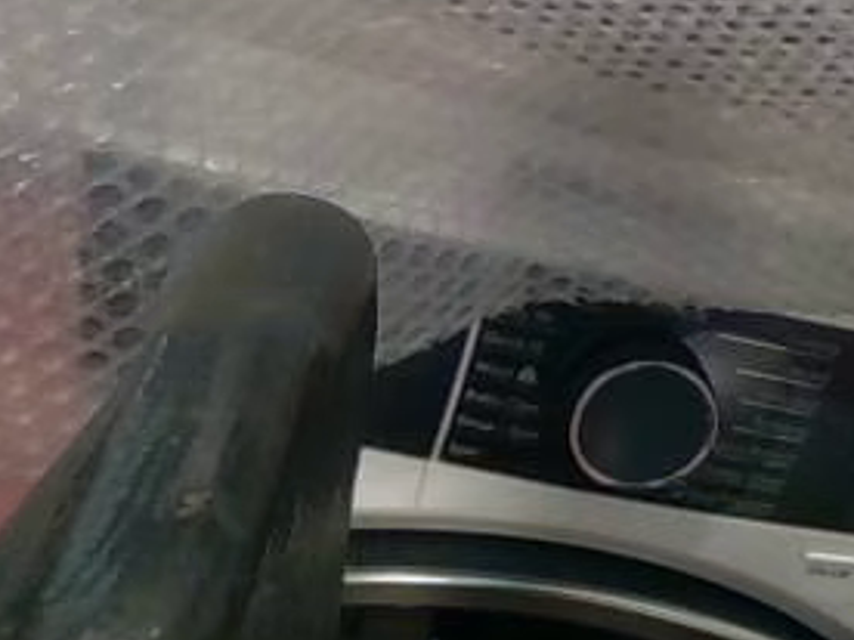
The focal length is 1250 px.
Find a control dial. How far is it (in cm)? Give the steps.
Pixel: (645, 418)
Endpoints: (570, 420), (716, 420)
Size in the image = 716 − 570 = 146 px
True size ≈ 4.8 cm
Distance from the camera = focal length × true size / size in the image = 1250 × 4.8 / 146 = 41.1 cm
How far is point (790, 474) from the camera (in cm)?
44.4
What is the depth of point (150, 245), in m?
0.315
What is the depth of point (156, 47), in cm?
28.9
